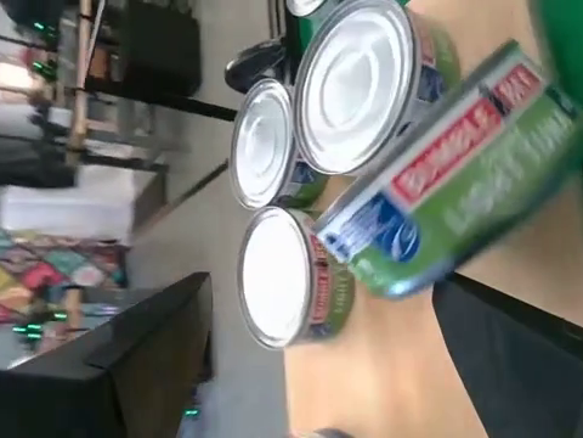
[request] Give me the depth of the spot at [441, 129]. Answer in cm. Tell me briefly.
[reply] It's roughly 9.9 cm from the lens.
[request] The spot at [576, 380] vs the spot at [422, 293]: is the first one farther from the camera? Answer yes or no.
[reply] No.
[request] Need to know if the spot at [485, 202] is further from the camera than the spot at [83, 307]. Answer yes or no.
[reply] No.
